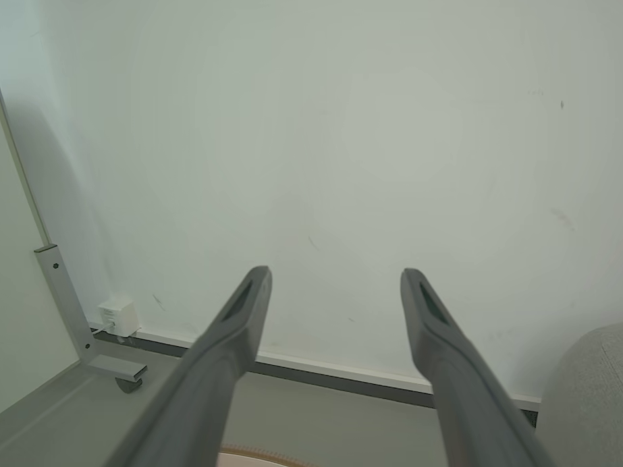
Determine whether pixel x=235, y=40 is positioned farther from the camera than pixel x=217, y=233. True or false?
Answer:
false
Work out which of pixel x=347, y=326 and pixel x=154, y=432 is closer to the camera.
Answer:
pixel x=154, y=432
Am I right that pixel x=487, y=187 is closer to the camera than pixel x=34, y=409, or not? True or false?
Answer:
true
Could you estimate how far pixel x=330, y=357 is from the camera?
Answer:
74.0 cm
Kindly provide the distance between pixel x=34, y=409 and pixel x=330, y=357.
Answer:
70.1 cm
